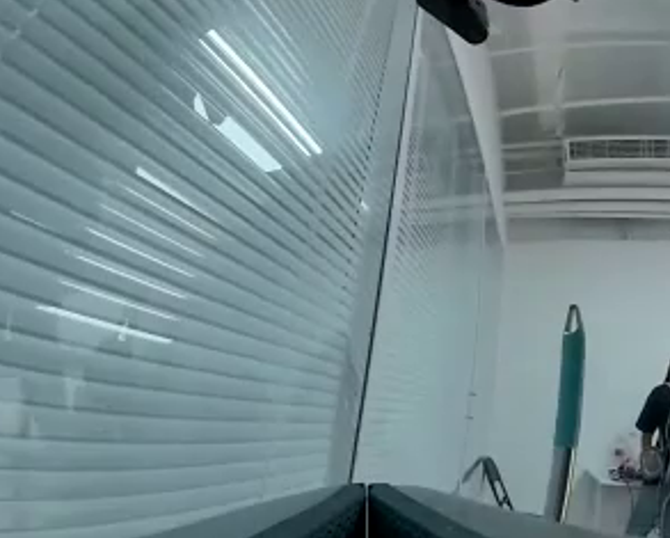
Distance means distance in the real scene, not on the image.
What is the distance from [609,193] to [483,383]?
1.645 metres

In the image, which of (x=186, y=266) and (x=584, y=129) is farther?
(x=584, y=129)

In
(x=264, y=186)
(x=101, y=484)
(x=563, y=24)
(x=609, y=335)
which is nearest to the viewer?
(x=101, y=484)

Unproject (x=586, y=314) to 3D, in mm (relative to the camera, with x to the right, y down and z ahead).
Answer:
(1792, 282, 2089)

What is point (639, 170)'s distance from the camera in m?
1.818

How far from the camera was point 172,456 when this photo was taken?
9.22 inches

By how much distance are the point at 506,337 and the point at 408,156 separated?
6.702 feet

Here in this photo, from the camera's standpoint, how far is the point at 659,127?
6.186ft

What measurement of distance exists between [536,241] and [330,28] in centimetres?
257.3

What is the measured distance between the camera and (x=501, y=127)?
94.43 inches

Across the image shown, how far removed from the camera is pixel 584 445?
1.763 meters

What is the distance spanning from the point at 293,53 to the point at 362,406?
47.9 centimetres

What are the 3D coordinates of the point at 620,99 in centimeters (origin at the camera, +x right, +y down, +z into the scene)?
(173.2, -112.6, 168.1)

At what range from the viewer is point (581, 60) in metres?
1.778

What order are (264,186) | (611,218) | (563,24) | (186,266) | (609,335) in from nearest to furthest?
(186,266)
(264,186)
(563,24)
(609,335)
(611,218)

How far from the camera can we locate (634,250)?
2.100m

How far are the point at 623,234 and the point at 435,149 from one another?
2.367 meters

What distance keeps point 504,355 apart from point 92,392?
8.168 ft

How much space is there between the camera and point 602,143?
1816 mm

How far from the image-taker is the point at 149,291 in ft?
0.772

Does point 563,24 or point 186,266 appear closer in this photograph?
point 186,266

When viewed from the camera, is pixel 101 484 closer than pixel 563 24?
Yes

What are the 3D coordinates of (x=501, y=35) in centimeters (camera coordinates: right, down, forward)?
(102.0, -152.6, 189.4)
